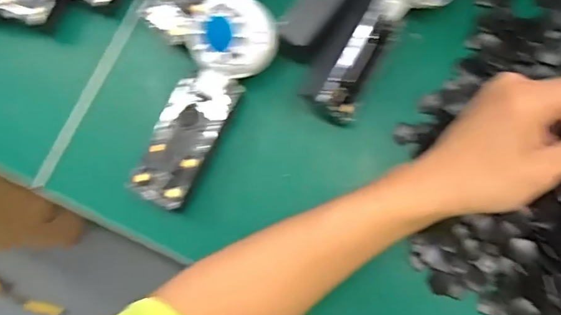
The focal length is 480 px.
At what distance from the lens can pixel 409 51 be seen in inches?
15.21

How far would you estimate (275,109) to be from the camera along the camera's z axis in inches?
15.51

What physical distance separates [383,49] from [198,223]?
0.205 m

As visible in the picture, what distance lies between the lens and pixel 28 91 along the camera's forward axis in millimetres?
596

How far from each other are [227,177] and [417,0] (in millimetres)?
209

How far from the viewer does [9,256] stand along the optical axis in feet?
3.867

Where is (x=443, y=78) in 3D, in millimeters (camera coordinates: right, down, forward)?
(136, -66, 383)

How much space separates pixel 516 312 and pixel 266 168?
220mm

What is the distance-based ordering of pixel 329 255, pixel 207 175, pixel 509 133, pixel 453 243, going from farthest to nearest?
1. pixel 207 175
2. pixel 453 243
3. pixel 329 255
4. pixel 509 133

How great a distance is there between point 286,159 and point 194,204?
0.269ft

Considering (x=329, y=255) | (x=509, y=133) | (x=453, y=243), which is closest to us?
(x=509, y=133)

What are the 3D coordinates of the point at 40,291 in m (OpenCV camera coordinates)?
(-0.555, 0.312, 1.205)

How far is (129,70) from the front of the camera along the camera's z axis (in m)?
0.434

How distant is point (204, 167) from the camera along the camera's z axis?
1.299 feet

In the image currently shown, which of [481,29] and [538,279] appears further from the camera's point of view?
[481,29]

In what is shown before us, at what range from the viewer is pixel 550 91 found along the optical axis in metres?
0.258

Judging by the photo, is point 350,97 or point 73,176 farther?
point 73,176

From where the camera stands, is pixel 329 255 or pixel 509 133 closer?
pixel 509 133

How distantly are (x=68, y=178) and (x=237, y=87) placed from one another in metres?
0.161

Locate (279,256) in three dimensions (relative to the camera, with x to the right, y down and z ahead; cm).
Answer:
(0.0, 6.6, 32.4)

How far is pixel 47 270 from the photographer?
1.206 m

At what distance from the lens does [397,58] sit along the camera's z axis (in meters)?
0.385

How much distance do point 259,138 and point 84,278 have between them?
0.989 m
